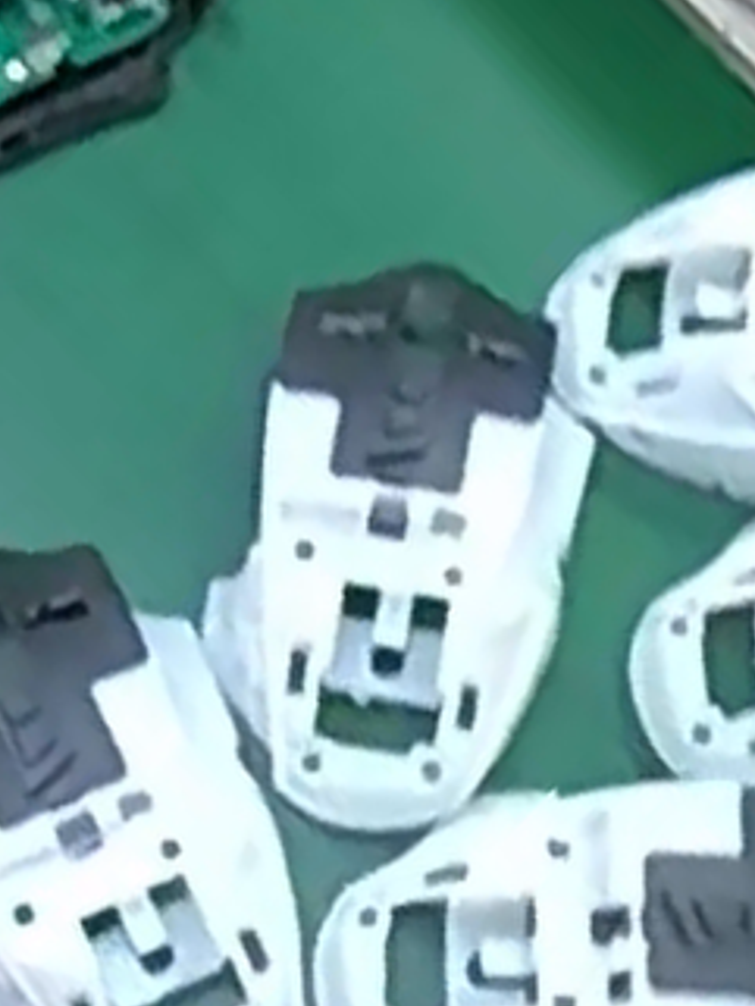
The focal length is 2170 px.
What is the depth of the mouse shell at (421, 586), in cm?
42.1
